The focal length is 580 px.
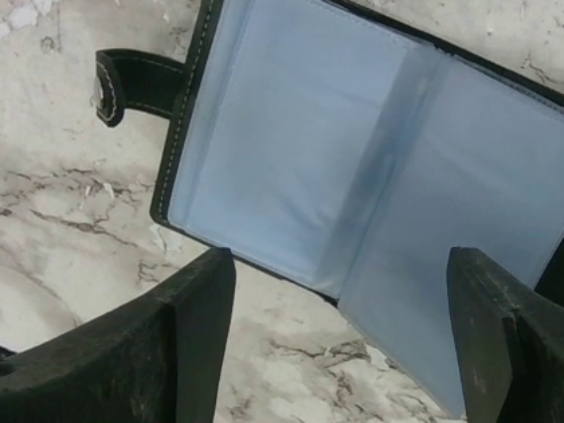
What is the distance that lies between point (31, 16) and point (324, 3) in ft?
0.374

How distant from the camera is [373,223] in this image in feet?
0.634

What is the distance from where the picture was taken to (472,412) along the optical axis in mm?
118

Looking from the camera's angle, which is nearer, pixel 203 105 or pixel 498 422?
pixel 498 422

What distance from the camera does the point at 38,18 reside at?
223 millimetres

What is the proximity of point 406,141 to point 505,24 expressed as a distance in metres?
0.047

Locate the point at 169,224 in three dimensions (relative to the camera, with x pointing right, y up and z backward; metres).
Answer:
(-0.041, -0.005, -0.229)

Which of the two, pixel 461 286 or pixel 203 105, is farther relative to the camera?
pixel 203 105

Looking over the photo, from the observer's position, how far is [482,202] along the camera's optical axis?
0.163 metres

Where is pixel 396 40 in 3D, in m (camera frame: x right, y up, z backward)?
(0.035, 0.052, -0.173)

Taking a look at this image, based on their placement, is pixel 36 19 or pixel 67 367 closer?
pixel 67 367

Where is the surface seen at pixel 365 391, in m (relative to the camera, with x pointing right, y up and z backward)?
(0.034, -0.072, -0.234)

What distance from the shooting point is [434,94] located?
17.2cm

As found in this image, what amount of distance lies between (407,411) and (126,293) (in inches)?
4.94

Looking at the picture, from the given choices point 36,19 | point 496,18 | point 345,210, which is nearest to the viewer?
point 496,18

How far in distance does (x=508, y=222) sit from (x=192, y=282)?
0.300 feet

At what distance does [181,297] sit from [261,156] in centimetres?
9.7

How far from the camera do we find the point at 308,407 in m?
0.247

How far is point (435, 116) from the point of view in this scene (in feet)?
0.563

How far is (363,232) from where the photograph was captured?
0.198 metres

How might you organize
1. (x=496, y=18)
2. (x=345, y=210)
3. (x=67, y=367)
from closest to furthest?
(x=67, y=367), (x=496, y=18), (x=345, y=210)

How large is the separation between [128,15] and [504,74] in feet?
0.429

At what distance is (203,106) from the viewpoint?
0.664 ft
